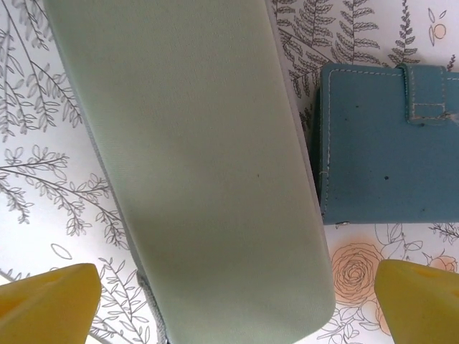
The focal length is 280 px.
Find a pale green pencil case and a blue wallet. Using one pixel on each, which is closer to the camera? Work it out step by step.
Pale green pencil case: pixel (201, 158), depth ≈ 9.5 cm
Blue wallet: pixel (380, 143), depth ≈ 13.1 cm
Depths: 9.5 < 13.1
Answer: pale green pencil case
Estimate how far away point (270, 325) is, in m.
0.11
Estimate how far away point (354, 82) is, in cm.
12.8
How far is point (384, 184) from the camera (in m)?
0.13
